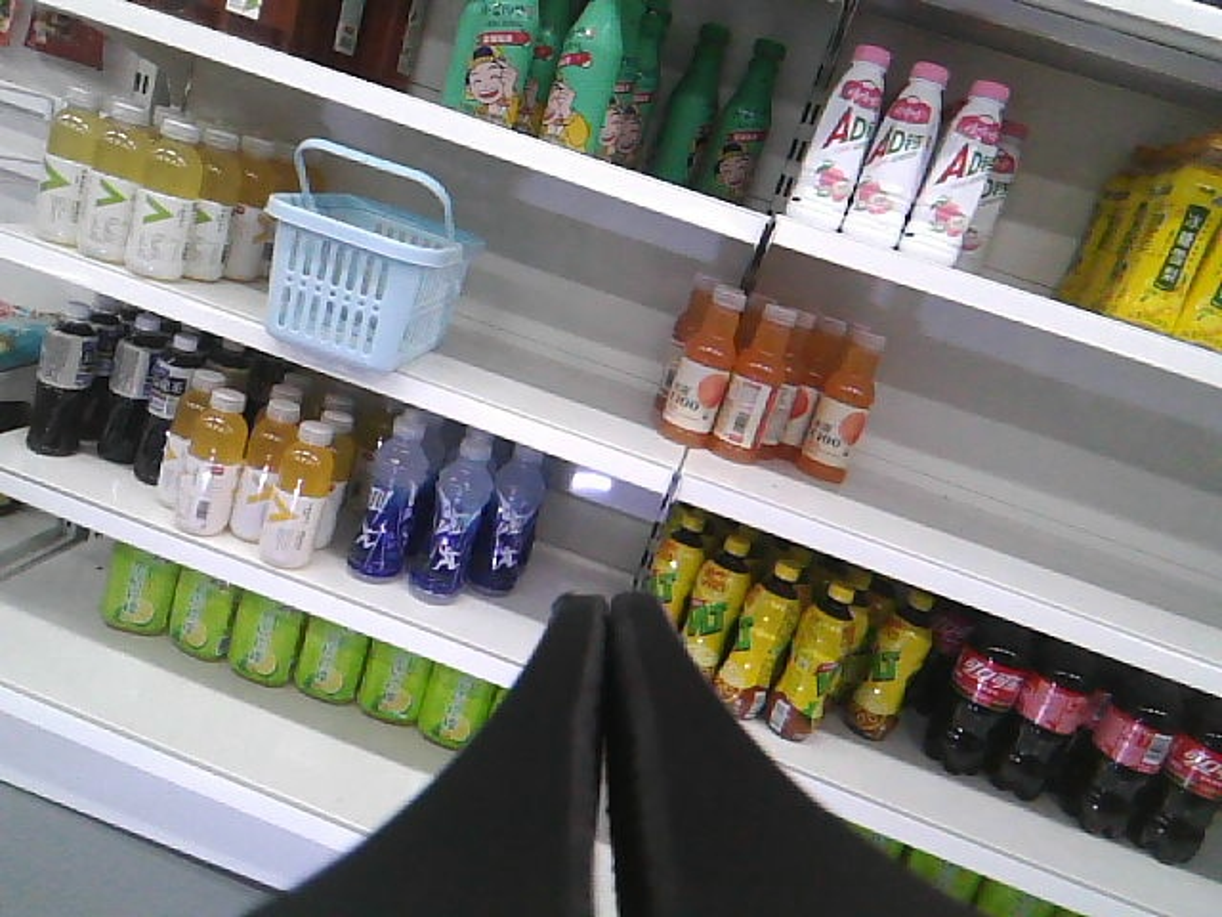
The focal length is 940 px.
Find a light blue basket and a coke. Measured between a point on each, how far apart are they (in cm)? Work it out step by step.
Light blue basket: at (367, 272), depth ≈ 100.1 cm
Coke: at (990, 669), depth ≈ 117.1 cm
Difference in the image plane ≈ 85.9 cm
Depth difference = 117.1 - 100.1 = 17.0 cm
Straight-line distance = sqrt(difference in the image plane^2 + depth difference^2) = sqrt(85.9^2 + 17.0^2) = 87.6 cm
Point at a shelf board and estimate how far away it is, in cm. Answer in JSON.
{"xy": [478, 635], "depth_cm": 117.4}
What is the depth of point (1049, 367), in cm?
128.4
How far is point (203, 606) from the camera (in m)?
1.340
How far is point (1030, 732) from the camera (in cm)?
117.9
